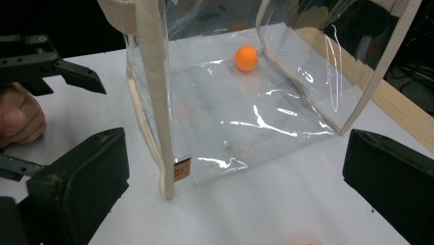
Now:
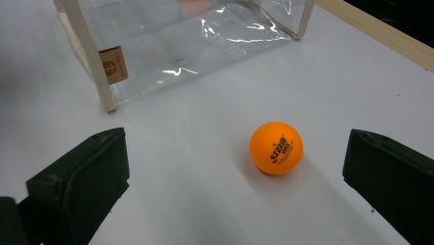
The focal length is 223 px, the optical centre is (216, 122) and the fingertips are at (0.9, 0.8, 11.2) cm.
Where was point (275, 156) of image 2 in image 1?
out of view
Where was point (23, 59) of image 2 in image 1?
[97, 128]
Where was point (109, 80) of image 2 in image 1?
[175, 178]
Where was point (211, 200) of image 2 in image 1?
out of view
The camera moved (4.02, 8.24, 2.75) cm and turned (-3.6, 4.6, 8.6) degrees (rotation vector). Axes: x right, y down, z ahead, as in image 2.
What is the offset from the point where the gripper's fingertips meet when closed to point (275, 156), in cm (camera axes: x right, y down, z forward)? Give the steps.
Same point in image 1: out of view, so can't triangulate
Depth by eye ~ 15.2 cm
Right of the camera = (x - centre x) * depth / focal length = (275 - 216) * 15.2 / 223 = 4.0 cm
Down from the camera = (y - centre y) * depth / focal length = (156 - 122) * 15.2 / 223 = 2.3 cm
From the fingertips = (right, down, depth) - fingertips = (4.0, 2.3, 15.2) - (0.9, 0.8, 11.2) = (3.1, 1.5, 4.0) cm
Between the fingers? no
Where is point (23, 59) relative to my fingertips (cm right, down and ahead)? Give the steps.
Same point in image 1: (97, 128)
Lens distortion: small
Without the rotation = (97, 128) rotated by (3.6, -4.6, -8.6) degrees = (75, 134)
Parallax in y = 134 - 59 = 75 px
Pixels from centre = 134 - 122 = 12 px
Depth = (focal length * move down - pixels from centre * move ahead) / parallax = (223 * 8.24 - 12 * 2.75) / 75 = (1837.52 - 33) / 75 = 1804.52 / 75 = 24.1 cm
Right of the camera ~ -21.1 cm
Down from the camera ~ -6.9 cm
From the fingertips = (right, down, depth) - fingertips = (-21.1, -6.9, 24.1) - (0.9, 0.8, 11.2) = (-22.0, -7.7, 12.9) cm
Between the fingers? no
